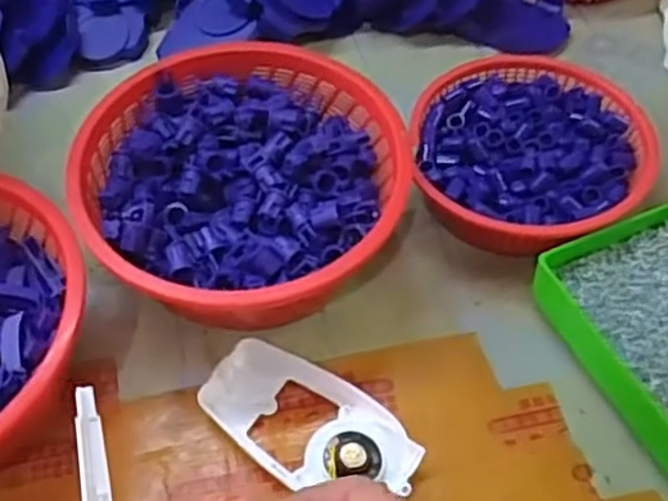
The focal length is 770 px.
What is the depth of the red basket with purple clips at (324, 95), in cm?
44.5
